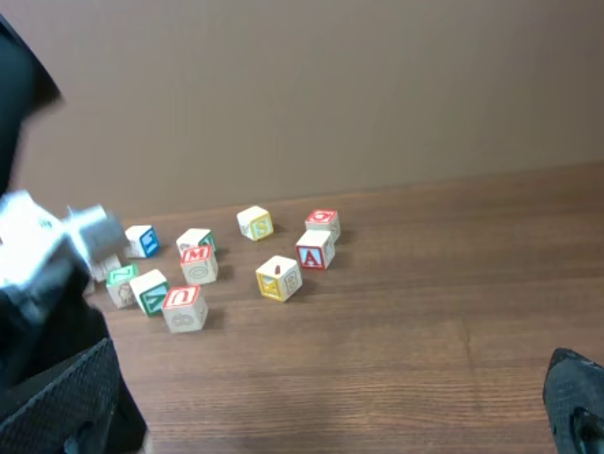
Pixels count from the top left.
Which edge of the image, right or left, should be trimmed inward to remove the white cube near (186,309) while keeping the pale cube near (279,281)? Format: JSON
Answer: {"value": "left"}
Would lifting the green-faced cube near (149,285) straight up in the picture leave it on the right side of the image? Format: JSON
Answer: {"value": "no"}
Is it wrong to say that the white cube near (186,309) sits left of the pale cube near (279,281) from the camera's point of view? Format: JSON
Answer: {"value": "no"}
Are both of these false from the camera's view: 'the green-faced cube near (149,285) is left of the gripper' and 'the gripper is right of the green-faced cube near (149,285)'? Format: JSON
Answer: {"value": "no"}
